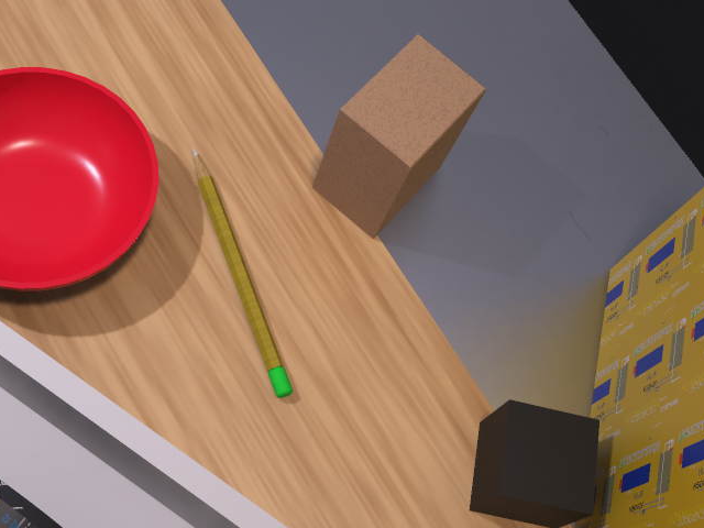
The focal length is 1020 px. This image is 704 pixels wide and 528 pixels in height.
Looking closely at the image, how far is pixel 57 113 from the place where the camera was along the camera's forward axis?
0.536m

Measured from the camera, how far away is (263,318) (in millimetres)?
523

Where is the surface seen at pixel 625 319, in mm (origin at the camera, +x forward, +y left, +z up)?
(537, -145, -29)

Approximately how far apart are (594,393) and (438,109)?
17.8 cm

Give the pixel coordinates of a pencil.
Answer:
[242, 281]

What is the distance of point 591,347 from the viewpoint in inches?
22.16

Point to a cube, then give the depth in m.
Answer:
(536, 465), 0.481 m

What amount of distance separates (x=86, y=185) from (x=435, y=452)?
22.9 cm

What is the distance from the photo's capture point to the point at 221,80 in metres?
0.581

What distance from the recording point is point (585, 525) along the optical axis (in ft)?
1.664

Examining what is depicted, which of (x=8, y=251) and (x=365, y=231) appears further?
(x=365, y=231)

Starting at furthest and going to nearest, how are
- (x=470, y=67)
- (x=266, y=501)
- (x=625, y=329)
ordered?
(x=470, y=67) > (x=625, y=329) > (x=266, y=501)

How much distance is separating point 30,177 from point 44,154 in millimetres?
15

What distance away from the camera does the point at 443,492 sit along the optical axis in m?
0.515

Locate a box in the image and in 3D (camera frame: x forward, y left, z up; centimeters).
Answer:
(395, 134), at (48.9, -2.1, 6.2)

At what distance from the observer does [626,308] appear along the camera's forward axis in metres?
0.540

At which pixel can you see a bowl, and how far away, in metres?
(29,178), 0.531 metres

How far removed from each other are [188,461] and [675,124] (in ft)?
4.114

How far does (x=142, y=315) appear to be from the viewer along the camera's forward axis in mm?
519

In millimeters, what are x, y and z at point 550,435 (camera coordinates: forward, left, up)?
(488, -95, -82)

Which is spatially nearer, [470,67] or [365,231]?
[365,231]
